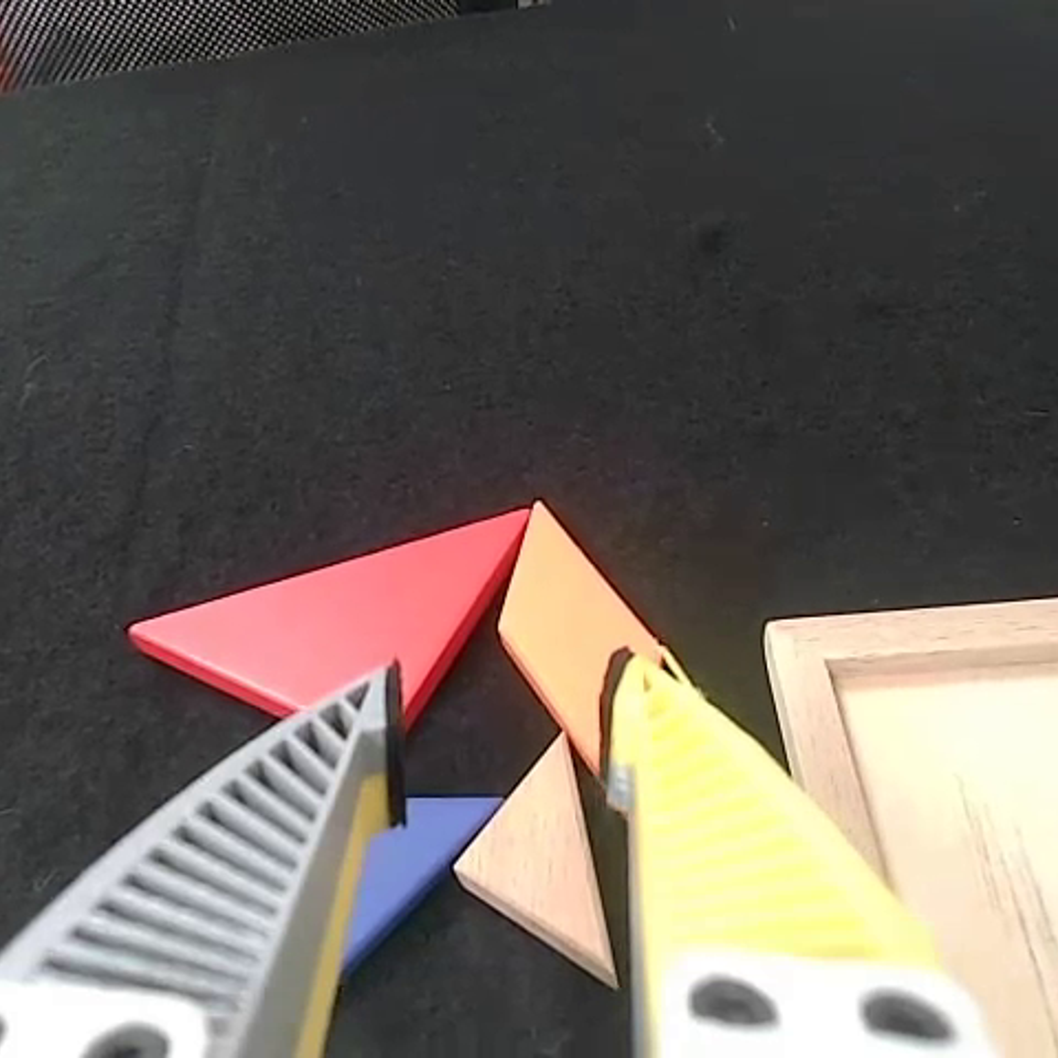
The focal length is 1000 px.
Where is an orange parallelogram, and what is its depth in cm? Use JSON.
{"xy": [569, 629], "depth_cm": 20.5}
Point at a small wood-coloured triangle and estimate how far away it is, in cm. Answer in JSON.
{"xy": [543, 867], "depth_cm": 17.8}
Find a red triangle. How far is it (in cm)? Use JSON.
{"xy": [333, 629], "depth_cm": 21.0}
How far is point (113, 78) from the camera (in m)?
0.399
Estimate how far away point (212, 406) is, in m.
0.269
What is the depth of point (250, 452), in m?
0.256
